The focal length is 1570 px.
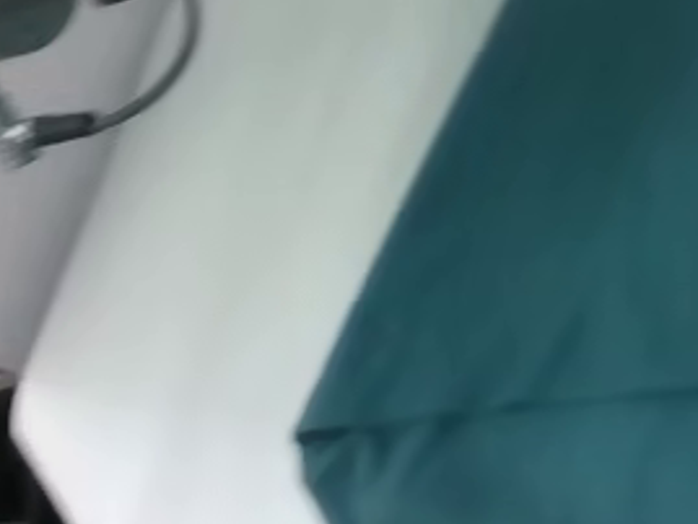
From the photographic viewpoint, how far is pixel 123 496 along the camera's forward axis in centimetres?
67.9

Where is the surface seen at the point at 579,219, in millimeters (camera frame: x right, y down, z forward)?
(61, -11, 413)

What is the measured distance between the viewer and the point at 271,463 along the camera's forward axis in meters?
0.555

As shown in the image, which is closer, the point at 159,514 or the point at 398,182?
the point at 398,182

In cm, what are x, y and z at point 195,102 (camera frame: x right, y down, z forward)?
(-7.2, -7.6, 75.6)

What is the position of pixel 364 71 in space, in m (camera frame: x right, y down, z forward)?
(0.006, -0.071, 0.587)

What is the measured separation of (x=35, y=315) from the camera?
904 mm

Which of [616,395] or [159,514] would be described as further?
[159,514]

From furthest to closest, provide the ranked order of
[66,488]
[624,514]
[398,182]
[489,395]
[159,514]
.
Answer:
[66,488] > [159,514] > [398,182] > [489,395] > [624,514]

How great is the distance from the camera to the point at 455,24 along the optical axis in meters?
0.529

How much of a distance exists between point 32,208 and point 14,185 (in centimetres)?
1.6

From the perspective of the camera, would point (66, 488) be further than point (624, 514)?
Yes

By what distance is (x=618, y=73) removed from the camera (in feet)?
1.367

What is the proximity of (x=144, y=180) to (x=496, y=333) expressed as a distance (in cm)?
39.7

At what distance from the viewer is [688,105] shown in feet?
1.264

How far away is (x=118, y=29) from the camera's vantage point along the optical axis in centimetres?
87.2

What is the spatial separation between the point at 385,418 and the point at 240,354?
15.4cm

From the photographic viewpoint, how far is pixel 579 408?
0.389 m

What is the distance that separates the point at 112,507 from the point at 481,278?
0.954ft

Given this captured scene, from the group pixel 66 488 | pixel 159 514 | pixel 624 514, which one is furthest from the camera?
pixel 66 488

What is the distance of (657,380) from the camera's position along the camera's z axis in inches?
14.31

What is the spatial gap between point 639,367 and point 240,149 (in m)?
0.342

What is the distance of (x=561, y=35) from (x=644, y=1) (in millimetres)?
37
